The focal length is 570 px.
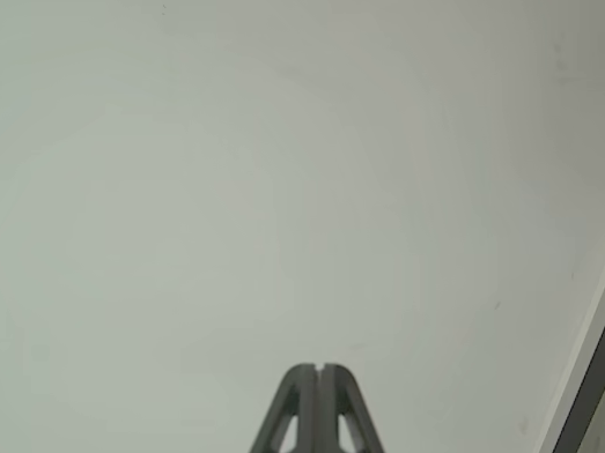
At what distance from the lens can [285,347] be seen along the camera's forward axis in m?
0.735

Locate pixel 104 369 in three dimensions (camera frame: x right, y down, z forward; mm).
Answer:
(-267, 189, 743)

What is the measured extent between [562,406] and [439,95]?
0.470m

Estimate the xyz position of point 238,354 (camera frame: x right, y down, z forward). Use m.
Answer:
(-0.088, 0.169, 0.739)

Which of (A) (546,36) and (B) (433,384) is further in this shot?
(B) (433,384)

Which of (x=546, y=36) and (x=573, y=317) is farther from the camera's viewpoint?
(x=573, y=317)

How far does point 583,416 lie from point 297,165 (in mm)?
550

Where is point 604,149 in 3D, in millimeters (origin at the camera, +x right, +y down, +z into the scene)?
(339, -87, 653)

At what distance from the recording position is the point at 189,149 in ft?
2.130

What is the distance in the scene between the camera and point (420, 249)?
691mm

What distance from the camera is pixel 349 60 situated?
2.040ft

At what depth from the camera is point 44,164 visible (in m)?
0.652

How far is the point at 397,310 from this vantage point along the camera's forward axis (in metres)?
0.718

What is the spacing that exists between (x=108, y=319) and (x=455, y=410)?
0.491 meters

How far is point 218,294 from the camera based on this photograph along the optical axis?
27.92 inches

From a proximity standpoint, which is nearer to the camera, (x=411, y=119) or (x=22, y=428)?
(x=411, y=119)

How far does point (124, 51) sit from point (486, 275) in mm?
476

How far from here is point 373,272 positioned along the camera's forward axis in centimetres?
70.0

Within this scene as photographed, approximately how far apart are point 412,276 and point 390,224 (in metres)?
0.074

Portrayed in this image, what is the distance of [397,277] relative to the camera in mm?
704

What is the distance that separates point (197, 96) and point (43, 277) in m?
0.291
